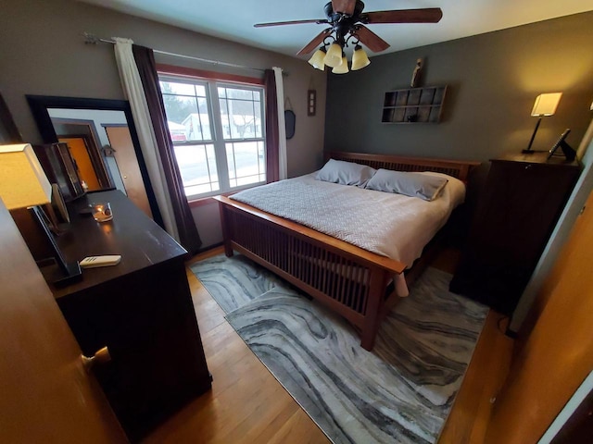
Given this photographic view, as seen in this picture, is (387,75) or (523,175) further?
(387,75)

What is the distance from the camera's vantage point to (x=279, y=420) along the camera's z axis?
3.99 ft

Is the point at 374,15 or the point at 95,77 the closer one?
the point at 374,15

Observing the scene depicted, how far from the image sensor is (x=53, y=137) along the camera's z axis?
1783 mm

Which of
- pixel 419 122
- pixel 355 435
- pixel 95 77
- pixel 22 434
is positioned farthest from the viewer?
pixel 419 122

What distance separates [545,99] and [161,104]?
340cm

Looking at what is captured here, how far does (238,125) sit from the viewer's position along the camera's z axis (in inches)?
116

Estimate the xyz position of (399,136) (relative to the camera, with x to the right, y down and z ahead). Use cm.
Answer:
(140, -116, 311)

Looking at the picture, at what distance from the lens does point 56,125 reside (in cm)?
180

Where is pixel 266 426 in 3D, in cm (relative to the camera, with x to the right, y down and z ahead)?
(-16, 107, 119)

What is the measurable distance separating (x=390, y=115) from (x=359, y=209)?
181 cm

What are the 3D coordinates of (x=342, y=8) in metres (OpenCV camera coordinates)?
(0.27, -1.27, 1.36)

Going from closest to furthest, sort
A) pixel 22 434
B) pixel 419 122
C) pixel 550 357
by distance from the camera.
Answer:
pixel 22 434 → pixel 550 357 → pixel 419 122

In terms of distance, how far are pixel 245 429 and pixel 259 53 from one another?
3.49m

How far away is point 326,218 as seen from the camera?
6.13 ft

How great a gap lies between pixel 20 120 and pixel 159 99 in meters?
0.97

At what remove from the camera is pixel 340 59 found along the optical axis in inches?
64.1

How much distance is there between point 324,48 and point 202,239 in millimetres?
2377

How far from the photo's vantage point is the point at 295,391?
134 centimetres

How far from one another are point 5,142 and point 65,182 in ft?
1.12

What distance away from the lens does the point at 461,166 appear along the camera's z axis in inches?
103

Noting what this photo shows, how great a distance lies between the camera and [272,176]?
130 inches

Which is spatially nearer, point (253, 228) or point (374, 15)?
point (374, 15)
